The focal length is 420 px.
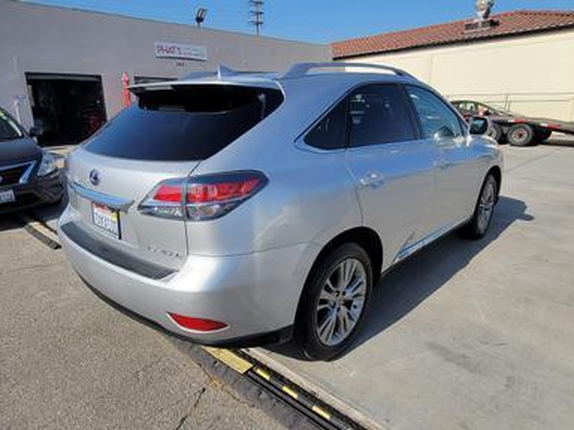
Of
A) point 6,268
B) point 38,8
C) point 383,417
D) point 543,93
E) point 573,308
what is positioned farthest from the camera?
point 543,93

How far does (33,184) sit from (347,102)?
4173 mm

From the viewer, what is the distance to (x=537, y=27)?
65.8ft

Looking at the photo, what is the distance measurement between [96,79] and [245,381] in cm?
1579

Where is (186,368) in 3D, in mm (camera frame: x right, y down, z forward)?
(-602, 910, 2489)

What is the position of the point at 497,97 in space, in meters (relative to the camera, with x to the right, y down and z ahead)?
(10.63, -5.95, 21.80)

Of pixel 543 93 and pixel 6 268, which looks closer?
pixel 6 268

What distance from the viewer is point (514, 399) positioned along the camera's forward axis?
2.24 metres

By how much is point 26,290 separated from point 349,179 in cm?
285

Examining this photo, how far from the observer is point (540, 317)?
3063 mm

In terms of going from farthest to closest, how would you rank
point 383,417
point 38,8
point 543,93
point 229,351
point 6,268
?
point 543,93, point 38,8, point 6,268, point 229,351, point 383,417

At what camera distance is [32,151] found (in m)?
5.20

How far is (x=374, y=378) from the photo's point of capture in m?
2.38

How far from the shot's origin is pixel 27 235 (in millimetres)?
4782

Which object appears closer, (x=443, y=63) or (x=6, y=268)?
(x=6, y=268)

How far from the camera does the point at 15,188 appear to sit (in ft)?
15.6

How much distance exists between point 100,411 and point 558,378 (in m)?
2.48

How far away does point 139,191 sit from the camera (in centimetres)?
200

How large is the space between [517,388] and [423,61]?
24.8m

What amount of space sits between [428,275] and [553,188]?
16.6ft

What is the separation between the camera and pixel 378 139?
2714mm

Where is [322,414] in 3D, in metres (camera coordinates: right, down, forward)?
(0.17, 1.01, 2.14)

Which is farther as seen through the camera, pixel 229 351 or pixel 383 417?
pixel 229 351
